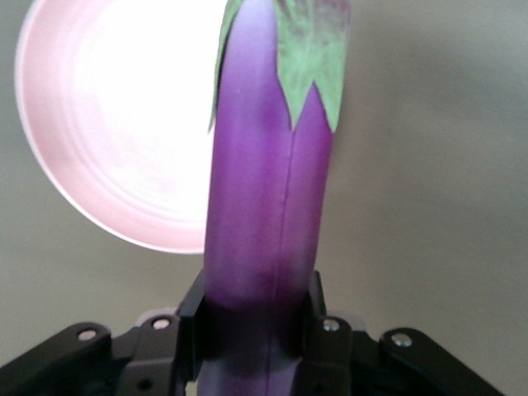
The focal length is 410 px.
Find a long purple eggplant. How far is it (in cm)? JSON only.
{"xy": [283, 40], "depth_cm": 9.6}
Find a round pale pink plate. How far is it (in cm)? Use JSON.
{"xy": [117, 46], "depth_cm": 26.4}
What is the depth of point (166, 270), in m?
0.315
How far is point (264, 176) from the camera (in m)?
0.106
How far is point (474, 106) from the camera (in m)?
0.251
